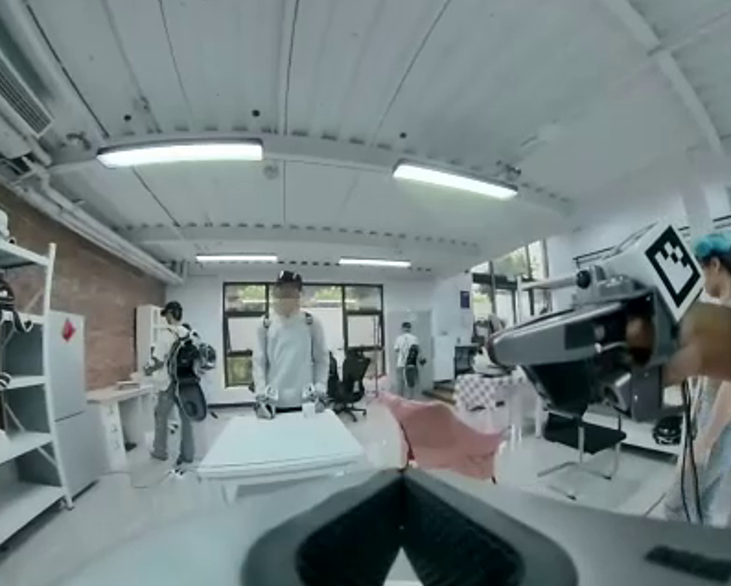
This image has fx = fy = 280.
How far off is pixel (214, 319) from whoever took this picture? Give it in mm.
4875
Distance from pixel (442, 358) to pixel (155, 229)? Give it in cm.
508.1
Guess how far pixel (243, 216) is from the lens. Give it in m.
3.361
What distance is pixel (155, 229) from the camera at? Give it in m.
3.291
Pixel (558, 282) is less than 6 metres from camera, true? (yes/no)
Yes.
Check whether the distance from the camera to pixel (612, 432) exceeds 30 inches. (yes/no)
Yes.
